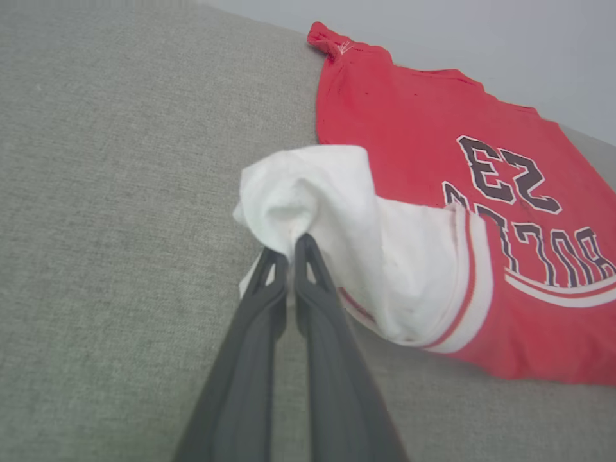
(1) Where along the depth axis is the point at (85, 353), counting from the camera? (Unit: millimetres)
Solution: From where the picture was taken, the point at (85, 353) is about 127 mm away.
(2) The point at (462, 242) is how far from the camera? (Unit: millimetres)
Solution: The point at (462, 242) appears at a camera distance of 128 mm.
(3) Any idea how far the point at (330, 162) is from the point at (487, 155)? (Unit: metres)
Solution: Measured in 3D, the distance from the point at (330, 162) to the point at (487, 155) is 0.258 m.
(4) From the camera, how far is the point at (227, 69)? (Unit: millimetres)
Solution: The point at (227, 69) sits 261 mm from the camera.
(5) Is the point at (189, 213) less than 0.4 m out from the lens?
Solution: Yep
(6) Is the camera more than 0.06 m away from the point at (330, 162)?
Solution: Yep
